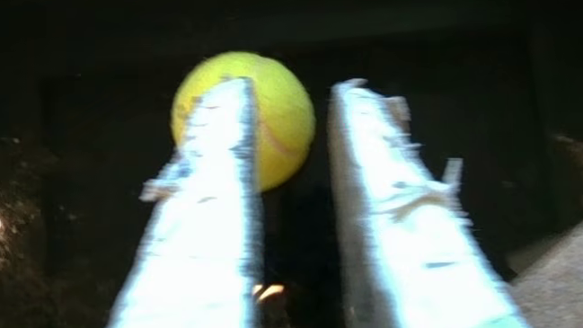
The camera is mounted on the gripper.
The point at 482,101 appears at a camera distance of 322 millimeters.
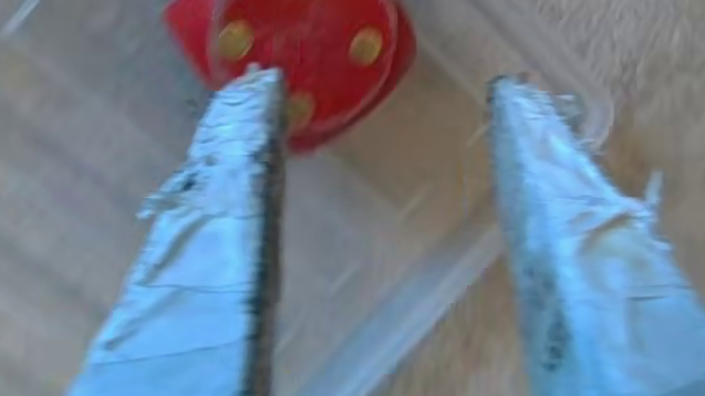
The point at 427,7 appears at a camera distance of 227 millimeters.
